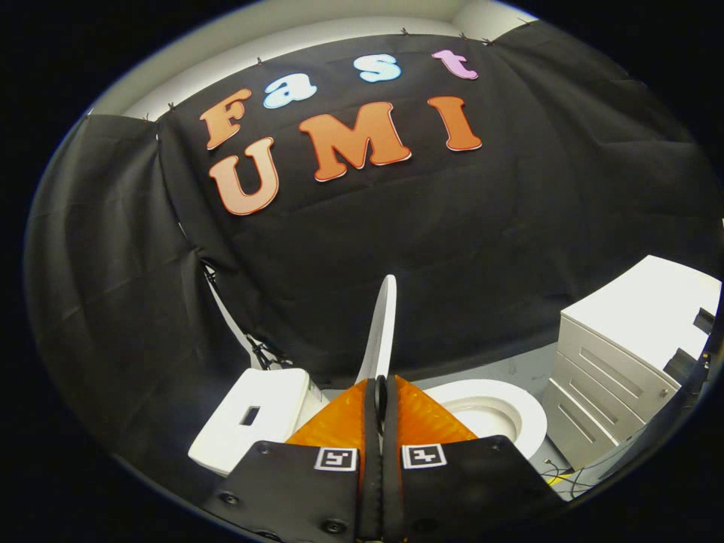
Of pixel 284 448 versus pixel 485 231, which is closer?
pixel 284 448

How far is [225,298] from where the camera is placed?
1.211 metres

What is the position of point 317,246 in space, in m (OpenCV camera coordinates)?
(-0.198, -0.126, 1.090)

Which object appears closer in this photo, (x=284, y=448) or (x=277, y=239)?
(x=284, y=448)

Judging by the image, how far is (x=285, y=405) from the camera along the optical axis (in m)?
0.415

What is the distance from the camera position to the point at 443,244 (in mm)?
1044

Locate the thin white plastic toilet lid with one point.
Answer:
[379, 328]

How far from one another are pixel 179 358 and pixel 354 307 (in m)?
0.883

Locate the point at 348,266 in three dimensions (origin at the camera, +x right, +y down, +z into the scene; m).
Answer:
(-0.063, -0.026, 1.114)

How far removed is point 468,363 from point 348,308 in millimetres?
809

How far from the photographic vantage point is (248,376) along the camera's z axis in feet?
1.788

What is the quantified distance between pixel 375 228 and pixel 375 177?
0.253 meters

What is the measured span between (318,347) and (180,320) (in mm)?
768

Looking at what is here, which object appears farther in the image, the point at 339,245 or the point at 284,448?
the point at 339,245

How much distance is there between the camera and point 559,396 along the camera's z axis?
1.581ft

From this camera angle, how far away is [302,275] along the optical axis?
1.153 m

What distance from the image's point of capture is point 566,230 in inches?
37.34

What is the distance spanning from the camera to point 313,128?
900 mm
